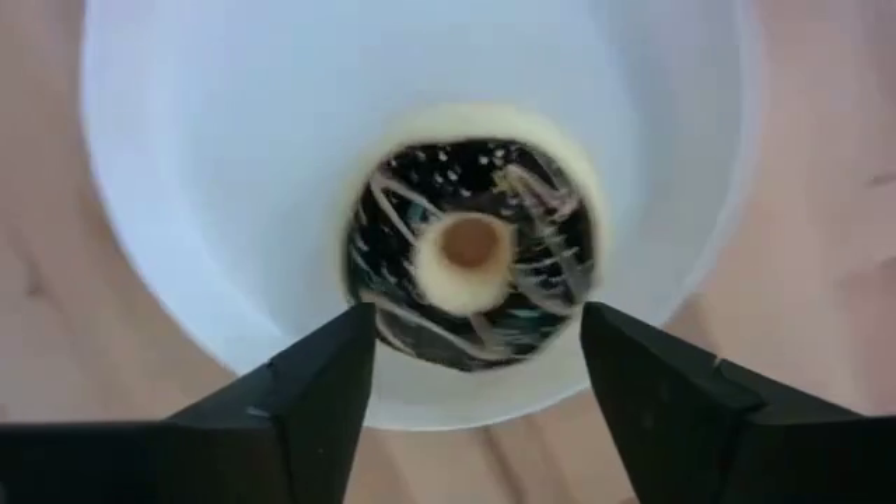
1. Compared with the jaws, is the white plate at pixel (x=244, y=91) on the left or the right?
left
2. Along the approach direction, how far is the white plate at pixel (x=244, y=91) past the fingertips?
2.4 in
